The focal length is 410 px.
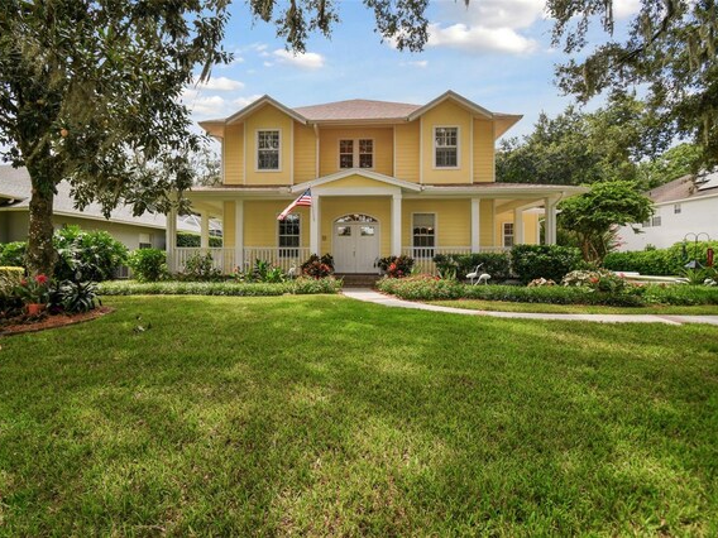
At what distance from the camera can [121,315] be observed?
7715mm

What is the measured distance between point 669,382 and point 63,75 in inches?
302

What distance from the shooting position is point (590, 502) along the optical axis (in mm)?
2271

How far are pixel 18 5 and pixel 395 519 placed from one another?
621 centimetres

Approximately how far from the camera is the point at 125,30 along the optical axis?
558cm

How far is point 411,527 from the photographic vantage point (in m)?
2.12

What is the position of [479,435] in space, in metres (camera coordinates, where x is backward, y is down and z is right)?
(-2.97, 1.22, 0.88)

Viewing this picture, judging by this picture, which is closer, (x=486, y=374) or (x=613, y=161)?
(x=486, y=374)

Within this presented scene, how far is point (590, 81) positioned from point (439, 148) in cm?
864

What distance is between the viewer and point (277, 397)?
12.1ft

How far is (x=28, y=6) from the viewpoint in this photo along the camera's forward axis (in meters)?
4.64

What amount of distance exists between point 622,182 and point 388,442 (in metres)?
19.9

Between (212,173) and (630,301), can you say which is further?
(212,173)

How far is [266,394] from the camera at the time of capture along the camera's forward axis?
3.73 meters

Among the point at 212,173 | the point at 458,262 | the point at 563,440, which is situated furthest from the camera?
the point at 212,173

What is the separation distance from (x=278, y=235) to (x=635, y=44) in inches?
505

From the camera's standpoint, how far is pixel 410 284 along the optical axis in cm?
1135

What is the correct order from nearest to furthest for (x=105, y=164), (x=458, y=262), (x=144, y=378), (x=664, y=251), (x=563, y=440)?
(x=563, y=440) → (x=144, y=378) → (x=105, y=164) → (x=458, y=262) → (x=664, y=251)

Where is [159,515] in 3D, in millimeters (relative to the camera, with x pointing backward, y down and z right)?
(-2242, 1350, -1088)

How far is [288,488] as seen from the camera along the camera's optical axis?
2413 mm

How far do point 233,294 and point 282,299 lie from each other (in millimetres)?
2497

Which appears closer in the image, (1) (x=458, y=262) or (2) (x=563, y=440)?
(2) (x=563, y=440)

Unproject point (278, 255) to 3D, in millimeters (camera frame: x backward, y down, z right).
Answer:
(-15980, -518, -3140)
